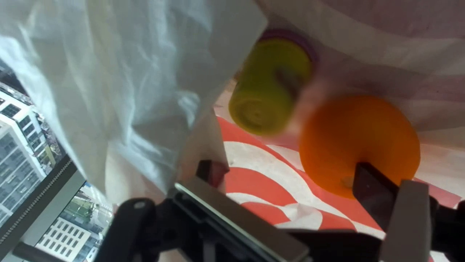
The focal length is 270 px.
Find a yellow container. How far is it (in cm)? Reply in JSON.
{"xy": [278, 66], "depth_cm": 15.6}
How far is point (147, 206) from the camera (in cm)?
10.0
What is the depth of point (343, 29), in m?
0.154
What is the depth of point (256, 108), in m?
0.158
